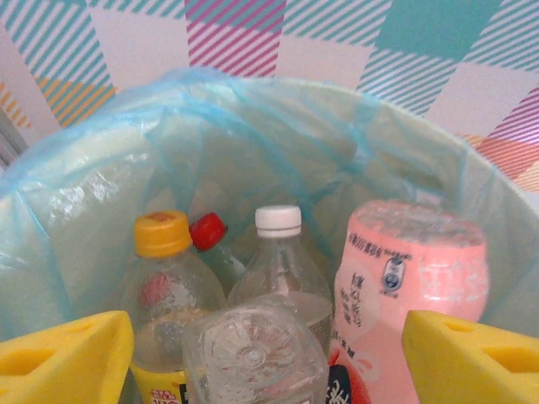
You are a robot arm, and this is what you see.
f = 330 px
toward the pink bottle seen at column 413, row 256, the camera-relative depth direction for the white-capped bottle seen at column 270, row 264: closer
Comparing the red cap seen at column 208, row 231 with the yellow-capped bottle seen at column 173, row 289, the object closer to the gripper's fingertips is the yellow-capped bottle.
With respect to the pink bottle seen at column 413, row 256, the fingertips show up on the left side of the frame.
In the photo, the white-capped bottle seen at column 270, row 264 appears, relative to the yellow-capped bottle seen at column 173, row 289, more to the right.
